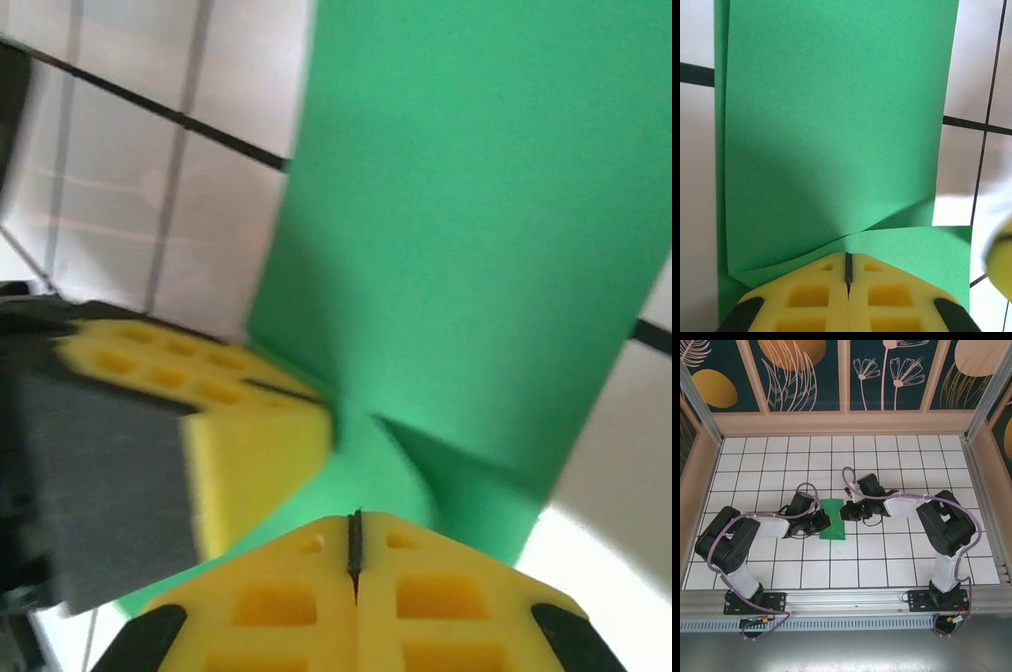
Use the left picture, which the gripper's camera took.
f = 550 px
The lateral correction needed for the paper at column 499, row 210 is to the right.
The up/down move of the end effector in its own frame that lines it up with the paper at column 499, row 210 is 47 millimetres up.
